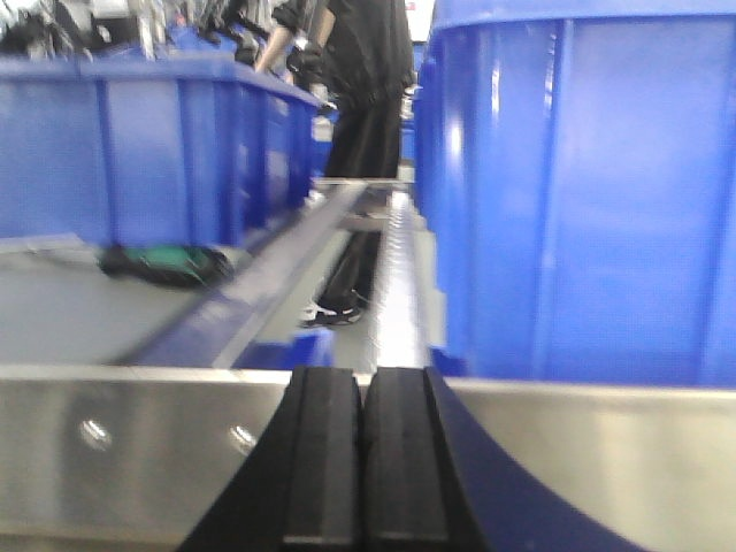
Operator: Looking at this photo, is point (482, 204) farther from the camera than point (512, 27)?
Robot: Yes.
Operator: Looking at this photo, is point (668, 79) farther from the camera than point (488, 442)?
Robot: Yes.
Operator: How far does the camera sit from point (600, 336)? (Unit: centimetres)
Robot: 24.2 centimeters.
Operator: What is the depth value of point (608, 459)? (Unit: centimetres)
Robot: 21.7 centimeters.
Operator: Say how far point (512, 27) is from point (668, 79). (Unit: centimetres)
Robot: 6.4 centimeters.
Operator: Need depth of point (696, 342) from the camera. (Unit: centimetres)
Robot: 23.9 centimeters.
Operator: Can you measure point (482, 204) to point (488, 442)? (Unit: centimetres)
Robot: 16.6 centimeters.
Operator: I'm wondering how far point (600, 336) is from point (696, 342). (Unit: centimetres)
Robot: 3.8 centimeters.
